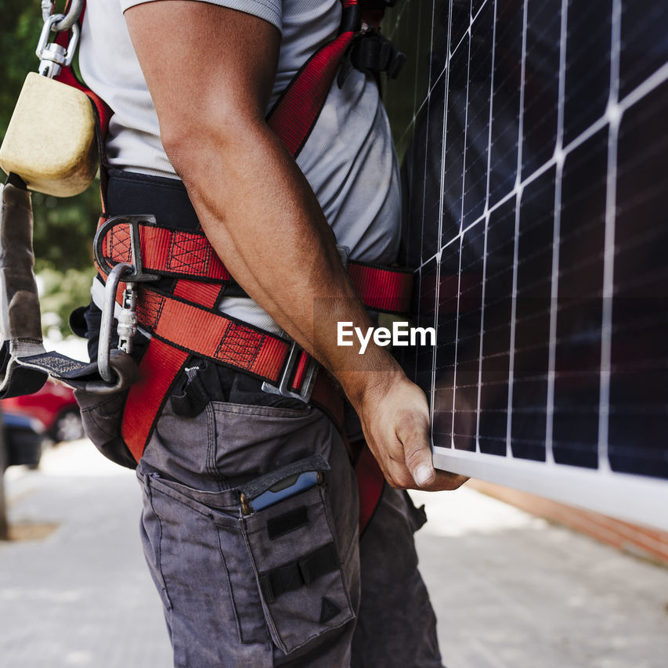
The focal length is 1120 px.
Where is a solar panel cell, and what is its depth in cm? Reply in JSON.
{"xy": [644, 285], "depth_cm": 52.5}
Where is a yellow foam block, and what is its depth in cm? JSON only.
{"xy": [51, 139], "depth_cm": 85.7}
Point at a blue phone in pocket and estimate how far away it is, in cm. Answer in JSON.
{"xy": [285, 489], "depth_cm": 82.2}
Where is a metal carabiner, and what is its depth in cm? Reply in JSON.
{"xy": [109, 319], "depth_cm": 80.0}
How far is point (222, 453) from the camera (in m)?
0.818
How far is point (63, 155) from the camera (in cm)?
85.8
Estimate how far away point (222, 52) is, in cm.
73.5
